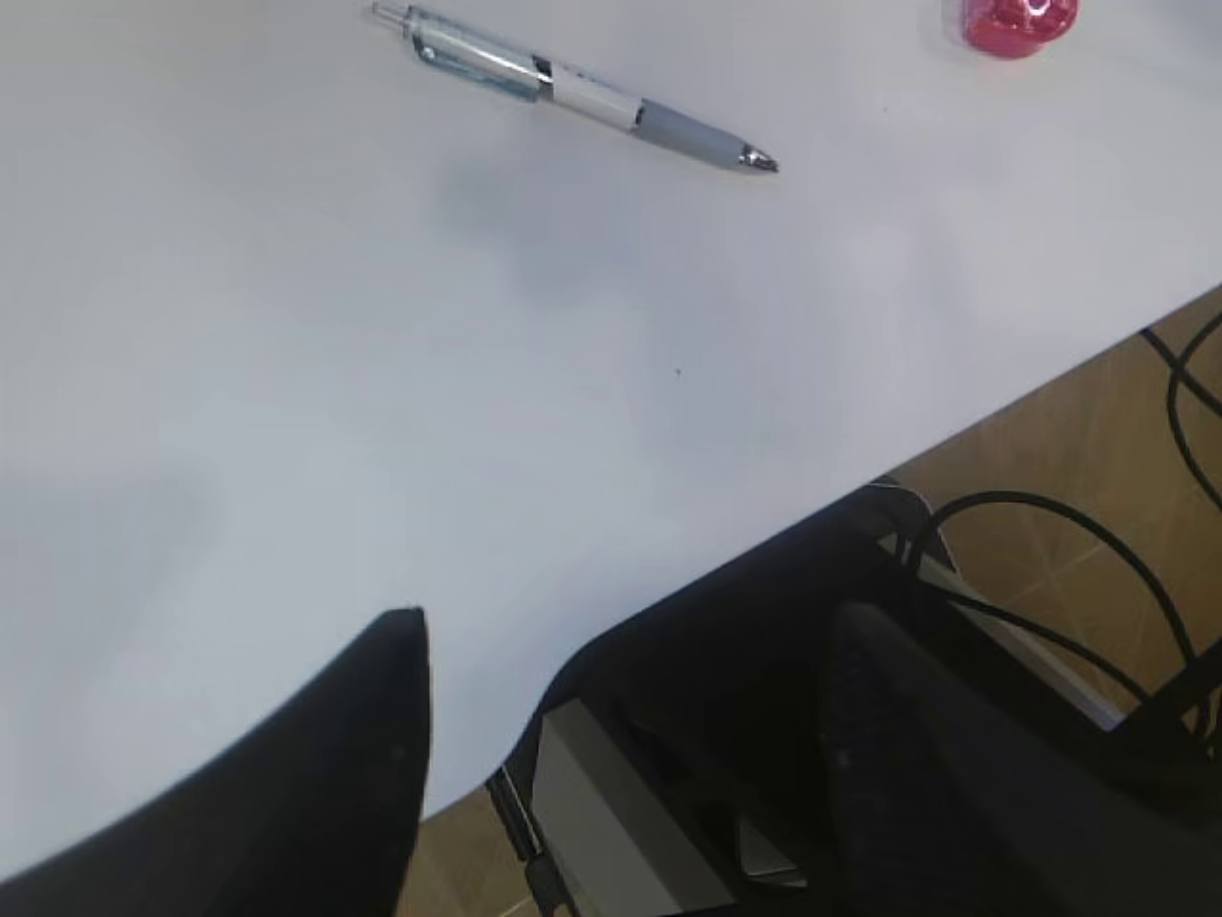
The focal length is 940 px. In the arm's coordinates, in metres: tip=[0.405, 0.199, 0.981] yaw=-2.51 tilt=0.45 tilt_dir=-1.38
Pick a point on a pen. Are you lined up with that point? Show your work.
Pen: at (443, 42)
Spot straight below the gripper: (498, 542)
Gap right in the picture ~ -0.021 m
Gap up in the picture ~ 0.169 m
Picture right, in the arm's axes = (cos(yaw), sin(yaw)) = (cos(-2.51), sin(-2.51)) = (-0.807, -0.590)
Picture up, in the arm's axes = (-sin(yaw), cos(yaw)) = (0.590, -0.807)
Move = gap right * picture right + gap up * picture up = -0.021 * (-0.807, -0.590) + 0.169 * (0.590, -0.807) = (0.117, -0.124) m
Target = tip + move = (0.405, 0.199) + (0.117, -0.124) = (0.522, 0.075) m
Length of the move = sqrt(0.117**2 + (-0.124)**2) = 0.170 m
Lined up (within 0.02 m)? 0.170 >= 0.02, so no
